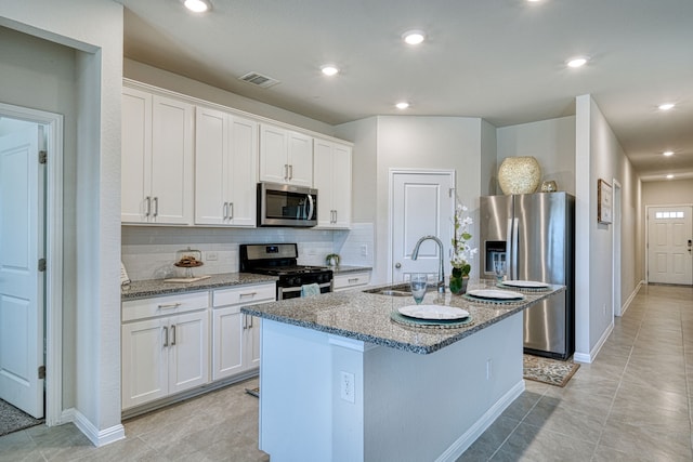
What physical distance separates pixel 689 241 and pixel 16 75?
40.9 feet

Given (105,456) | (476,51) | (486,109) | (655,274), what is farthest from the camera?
(655,274)

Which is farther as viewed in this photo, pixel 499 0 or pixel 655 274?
pixel 655 274

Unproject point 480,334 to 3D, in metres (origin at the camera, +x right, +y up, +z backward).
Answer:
(0.83, -0.65, -2.53)

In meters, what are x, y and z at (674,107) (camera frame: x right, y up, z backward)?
(3.50, 1.32, -4.33)

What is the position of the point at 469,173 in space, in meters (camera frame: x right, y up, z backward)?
(1.45, 0.68, -4.78)

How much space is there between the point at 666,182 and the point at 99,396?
39.8ft

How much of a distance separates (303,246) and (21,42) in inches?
117

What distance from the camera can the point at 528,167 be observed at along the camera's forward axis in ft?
14.6

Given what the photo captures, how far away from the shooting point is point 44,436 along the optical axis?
250 cm

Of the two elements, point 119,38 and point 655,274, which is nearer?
point 119,38

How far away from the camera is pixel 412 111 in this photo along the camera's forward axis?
460 centimetres

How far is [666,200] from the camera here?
987 cm

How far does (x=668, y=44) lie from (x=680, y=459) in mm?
2713

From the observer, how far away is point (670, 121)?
4.88 metres

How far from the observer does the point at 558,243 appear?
13.3 feet

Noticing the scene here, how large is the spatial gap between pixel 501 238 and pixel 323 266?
6.67ft

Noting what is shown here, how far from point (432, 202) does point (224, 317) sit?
272 cm

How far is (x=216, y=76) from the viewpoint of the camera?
3568 mm

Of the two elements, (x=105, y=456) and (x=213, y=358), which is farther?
(x=213, y=358)

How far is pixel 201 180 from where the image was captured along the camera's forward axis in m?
3.36

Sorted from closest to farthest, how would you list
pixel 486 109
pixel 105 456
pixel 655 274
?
pixel 105 456
pixel 486 109
pixel 655 274

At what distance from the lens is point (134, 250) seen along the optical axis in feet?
10.6
